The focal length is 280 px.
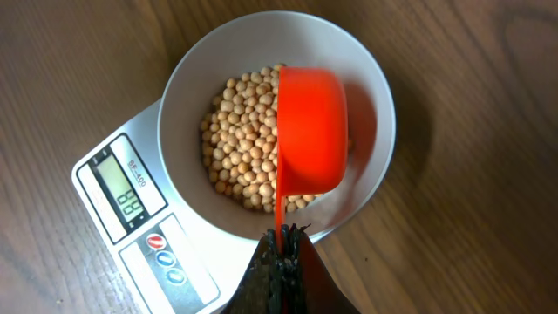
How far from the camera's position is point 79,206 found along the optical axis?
23.4 cm

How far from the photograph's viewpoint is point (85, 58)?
0.250 meters

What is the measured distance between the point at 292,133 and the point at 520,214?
0.196m

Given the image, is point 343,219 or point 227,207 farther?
point 227,207

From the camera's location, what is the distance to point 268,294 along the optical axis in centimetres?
6.3

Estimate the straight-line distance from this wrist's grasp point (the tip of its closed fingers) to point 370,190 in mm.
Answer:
61

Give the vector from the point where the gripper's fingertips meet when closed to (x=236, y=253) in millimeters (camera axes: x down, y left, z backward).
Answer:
(33, 27, -101)

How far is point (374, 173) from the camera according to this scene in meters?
0.138

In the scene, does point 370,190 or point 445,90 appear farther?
point 445,90

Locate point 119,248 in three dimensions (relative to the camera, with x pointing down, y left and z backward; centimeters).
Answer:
(7.0, 11.7, -21.1)

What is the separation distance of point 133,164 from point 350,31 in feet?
0.658

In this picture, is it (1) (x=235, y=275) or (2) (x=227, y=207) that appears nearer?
(2) (x=227, y=207)

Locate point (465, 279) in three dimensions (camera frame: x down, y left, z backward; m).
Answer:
(0.089, -0.135, -0.201)

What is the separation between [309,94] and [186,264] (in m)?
0.152

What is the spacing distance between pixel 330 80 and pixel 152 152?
5.74 inches

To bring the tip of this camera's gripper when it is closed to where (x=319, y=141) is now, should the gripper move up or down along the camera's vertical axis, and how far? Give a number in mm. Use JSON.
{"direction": "up", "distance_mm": 41}

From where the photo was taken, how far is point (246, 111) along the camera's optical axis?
17.5 cm

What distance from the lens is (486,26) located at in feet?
0.727

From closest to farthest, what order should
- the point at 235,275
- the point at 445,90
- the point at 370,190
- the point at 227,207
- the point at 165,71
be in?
the point at 370,190, the point at 227,207, the point at 235,275, the point at 445,90, the point at 165,71

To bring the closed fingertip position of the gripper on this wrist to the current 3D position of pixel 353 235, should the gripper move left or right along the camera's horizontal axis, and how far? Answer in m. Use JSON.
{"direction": "right", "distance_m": 0.058}

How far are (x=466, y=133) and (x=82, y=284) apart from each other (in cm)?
32.3

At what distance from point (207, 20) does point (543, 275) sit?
32.1 cm

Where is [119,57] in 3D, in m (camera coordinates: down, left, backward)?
(-0.086, 0.138, -0.247)

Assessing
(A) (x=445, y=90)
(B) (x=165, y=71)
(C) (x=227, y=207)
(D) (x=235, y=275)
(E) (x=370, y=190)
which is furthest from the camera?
(B) (x=165, y=71)

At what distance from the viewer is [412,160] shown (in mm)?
214

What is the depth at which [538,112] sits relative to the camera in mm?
210

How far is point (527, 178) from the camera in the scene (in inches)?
8.08
